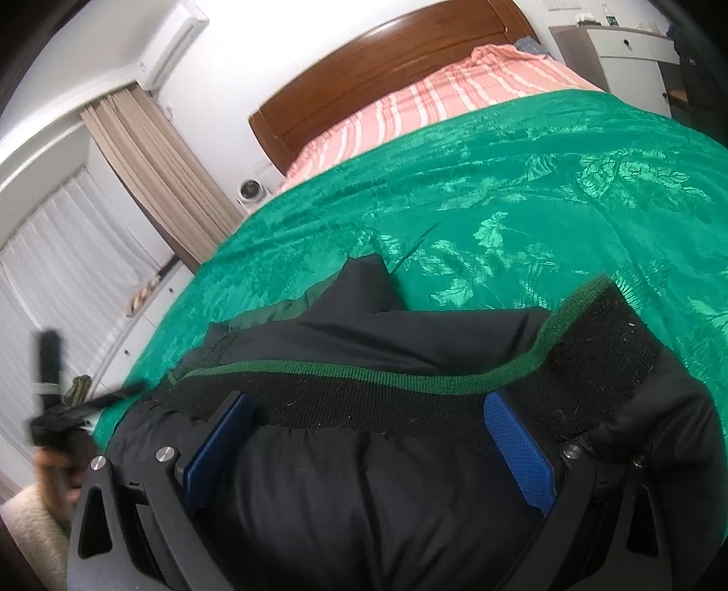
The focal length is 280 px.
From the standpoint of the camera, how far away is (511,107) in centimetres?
48.7

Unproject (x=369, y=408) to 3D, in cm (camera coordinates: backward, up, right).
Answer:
(-11.0, -4.0, 0.1)

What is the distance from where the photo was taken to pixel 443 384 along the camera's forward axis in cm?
11.1

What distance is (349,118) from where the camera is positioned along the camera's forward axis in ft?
3.952

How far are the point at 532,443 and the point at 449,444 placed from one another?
0.120 ft

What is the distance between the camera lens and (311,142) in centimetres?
146.4

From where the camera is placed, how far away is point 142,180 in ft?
4.578

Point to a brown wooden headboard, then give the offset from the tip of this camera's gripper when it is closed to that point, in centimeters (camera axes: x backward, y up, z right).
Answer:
(378, 73), offset (-95.9, 129.5, 5.6)

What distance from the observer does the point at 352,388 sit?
0.115 meters

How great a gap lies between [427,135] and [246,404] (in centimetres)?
72.3

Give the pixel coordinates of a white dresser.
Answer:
(633,50)

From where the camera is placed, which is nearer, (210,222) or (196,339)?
(196,339)

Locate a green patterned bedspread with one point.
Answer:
[501, 191]

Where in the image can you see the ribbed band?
(410, 405)

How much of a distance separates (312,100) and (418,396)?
1.772m

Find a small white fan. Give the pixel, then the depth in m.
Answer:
(249,191), 1.850 m

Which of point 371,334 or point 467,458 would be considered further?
point 371,334

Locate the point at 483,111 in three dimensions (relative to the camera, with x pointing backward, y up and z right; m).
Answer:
(-0.564, 0.537, 0.312)

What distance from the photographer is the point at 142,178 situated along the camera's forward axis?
54.84 inches

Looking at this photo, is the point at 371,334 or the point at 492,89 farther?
the point at 492,89

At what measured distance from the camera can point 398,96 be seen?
40.01 inches

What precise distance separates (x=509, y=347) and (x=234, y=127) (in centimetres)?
225.2
